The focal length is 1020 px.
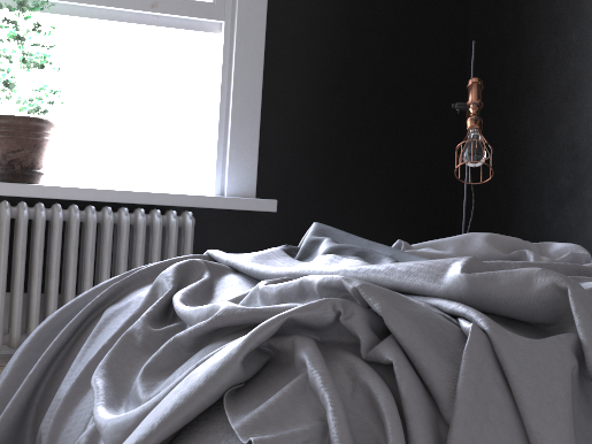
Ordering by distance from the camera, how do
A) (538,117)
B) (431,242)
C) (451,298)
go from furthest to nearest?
(538,117), (431,242), (451,298)

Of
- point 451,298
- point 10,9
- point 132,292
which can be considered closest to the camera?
point 451,298

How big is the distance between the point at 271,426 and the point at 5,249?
3.72 m

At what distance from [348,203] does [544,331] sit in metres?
4.30

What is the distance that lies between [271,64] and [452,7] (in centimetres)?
127

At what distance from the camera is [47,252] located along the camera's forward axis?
5.32 m

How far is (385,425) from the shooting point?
5.13 ft

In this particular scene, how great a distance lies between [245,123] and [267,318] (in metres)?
3.90

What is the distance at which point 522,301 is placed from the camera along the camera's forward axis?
1.82 meters

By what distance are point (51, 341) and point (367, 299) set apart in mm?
1471

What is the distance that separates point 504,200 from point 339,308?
171 inches

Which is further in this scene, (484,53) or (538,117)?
(484,53)

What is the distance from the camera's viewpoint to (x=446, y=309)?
1865mm

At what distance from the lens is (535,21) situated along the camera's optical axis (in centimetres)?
575

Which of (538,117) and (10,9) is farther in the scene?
(538,117)

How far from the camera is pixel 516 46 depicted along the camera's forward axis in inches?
232

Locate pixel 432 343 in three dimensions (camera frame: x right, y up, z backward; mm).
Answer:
(229, -203, -1720)

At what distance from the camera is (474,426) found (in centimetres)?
158

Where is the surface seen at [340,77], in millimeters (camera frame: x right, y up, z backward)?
(268, 866, -6109)

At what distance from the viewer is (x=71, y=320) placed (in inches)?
112

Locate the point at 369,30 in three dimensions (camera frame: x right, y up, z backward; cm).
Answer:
(45, 116, -617)

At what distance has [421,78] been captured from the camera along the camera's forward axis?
6.31 meters

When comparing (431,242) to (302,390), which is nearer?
(302,390)
